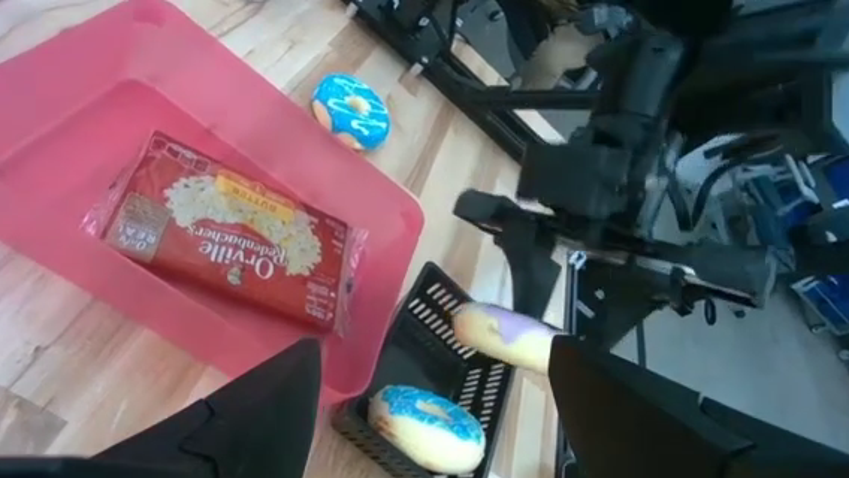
real length of the blue-frosted doughnut: 8.1cm
width of the blue-frosted doughnut: 4.8cm
camera range to the blue-frosted doughnut: 30.9cm
